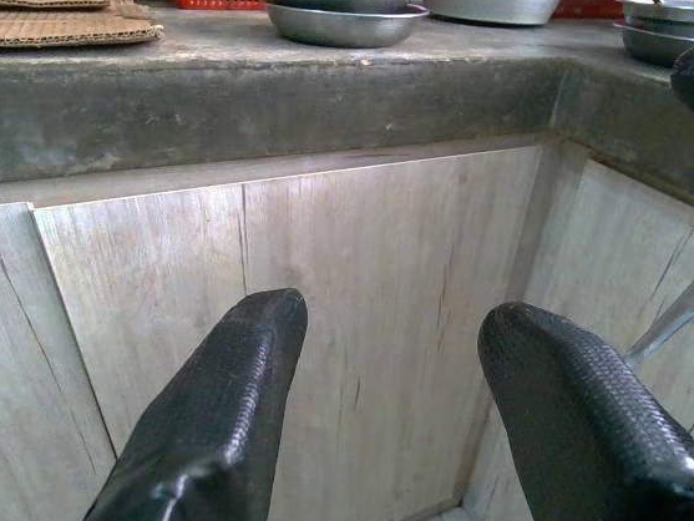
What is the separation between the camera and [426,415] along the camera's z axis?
2.351ft

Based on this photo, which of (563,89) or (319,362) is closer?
(563,89)

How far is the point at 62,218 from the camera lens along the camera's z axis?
376 mm

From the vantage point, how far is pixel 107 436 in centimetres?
50.6

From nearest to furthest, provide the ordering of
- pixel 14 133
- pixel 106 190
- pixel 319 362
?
pixel 14 133
pixel 106 190
pixel 319 362

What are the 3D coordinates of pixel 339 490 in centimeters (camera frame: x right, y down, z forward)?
(-1.1, 33.3, 73.1)

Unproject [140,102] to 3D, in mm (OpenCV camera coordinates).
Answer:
(-145, -111, 357)

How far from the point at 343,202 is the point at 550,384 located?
0.40 meters

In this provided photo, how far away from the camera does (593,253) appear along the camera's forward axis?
0.53 metres

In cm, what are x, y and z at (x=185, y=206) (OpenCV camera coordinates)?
(-13.0, -4.4, 40.7)

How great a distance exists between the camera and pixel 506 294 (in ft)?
2.10

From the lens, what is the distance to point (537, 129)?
51.8 centimetres

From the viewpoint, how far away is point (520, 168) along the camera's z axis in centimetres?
53.4

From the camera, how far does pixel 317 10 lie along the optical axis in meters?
0.41

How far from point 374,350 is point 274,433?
52.8 cm

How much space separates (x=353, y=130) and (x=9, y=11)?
1.152 feet

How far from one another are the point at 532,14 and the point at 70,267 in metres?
0.63

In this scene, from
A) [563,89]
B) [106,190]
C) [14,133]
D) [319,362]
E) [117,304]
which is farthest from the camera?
[319,362]

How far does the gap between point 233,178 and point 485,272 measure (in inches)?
12.86

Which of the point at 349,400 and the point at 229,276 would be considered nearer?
the point at 229,276

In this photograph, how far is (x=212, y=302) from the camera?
46.6cm

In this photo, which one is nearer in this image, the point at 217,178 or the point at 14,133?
the point at 14,133

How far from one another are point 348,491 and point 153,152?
575 mm
